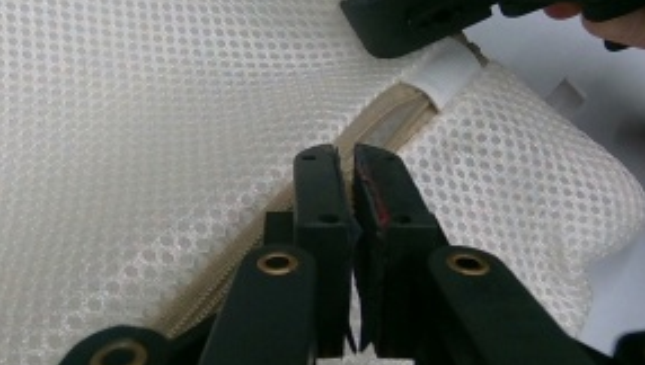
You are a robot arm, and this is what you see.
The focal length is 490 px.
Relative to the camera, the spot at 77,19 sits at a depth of 6.0 in.
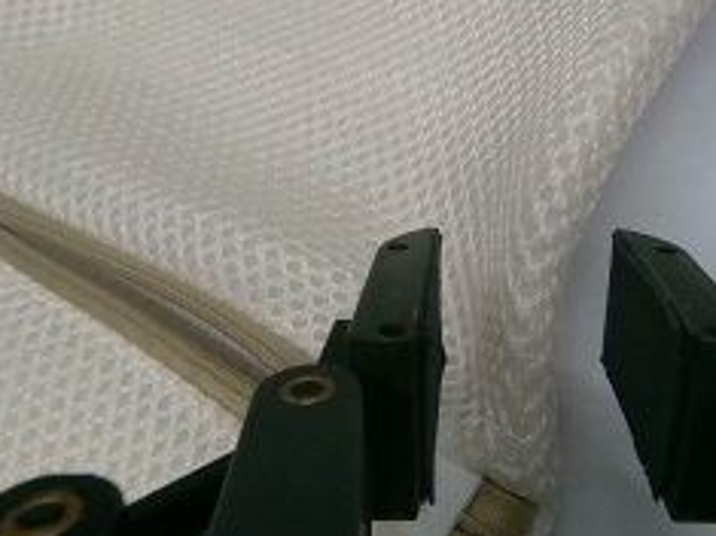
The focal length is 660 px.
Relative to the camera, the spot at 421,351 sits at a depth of 3.0 in.
